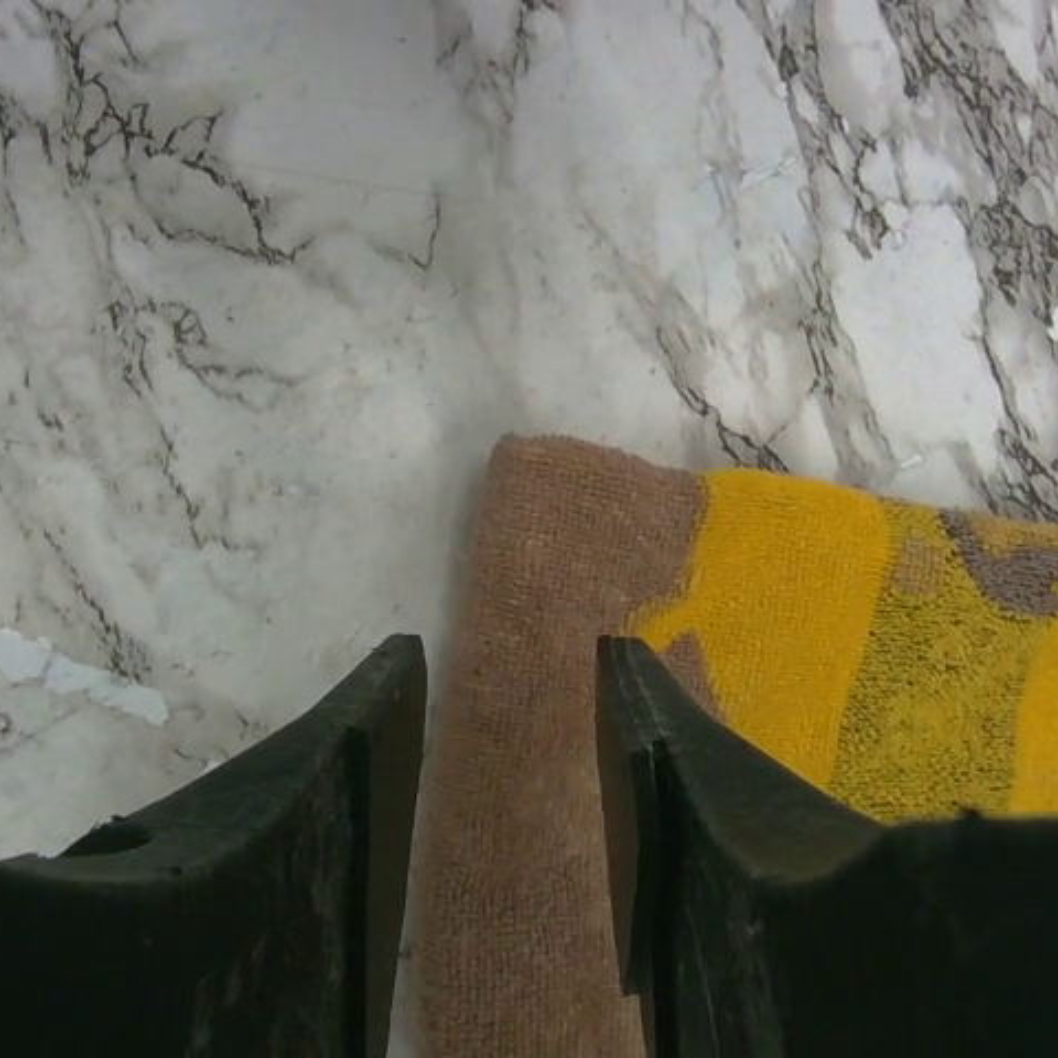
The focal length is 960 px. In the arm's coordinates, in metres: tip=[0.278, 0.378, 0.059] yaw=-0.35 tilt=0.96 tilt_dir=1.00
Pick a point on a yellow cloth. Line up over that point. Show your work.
Yellow cloth: at (986, 662)
Spot straight below the gripper: (469, 642)
Gap right in the picture: about 0.112 m
Gap up in the picture: about -0.007 m
Picture right, in the arm's axes = (cos(yaw), sin(yaw)) = (cos(-0.35), sin(-0.35)) = (0.939, -0.343)
Picture up, in the arm's axes = (-sin(yaw), cos(yaw)) = (0.343, 0.939)
Move = gap right * picture right + gap up * picture up = 0.112 * (0.939, -0.343) + (-0.007) * (0.343, 0.939) = (0.103, -0.045) m
Goal = tip + move = (0.278, 0.378) + (0.103, -0.045) = (0.381, 0.333) m
Distance to move = sqrt(0.103^2 + (-0.045)^2) = 0.112 m
Already lined up (within 0.02 m)? 0.112 >= 0.02, so no
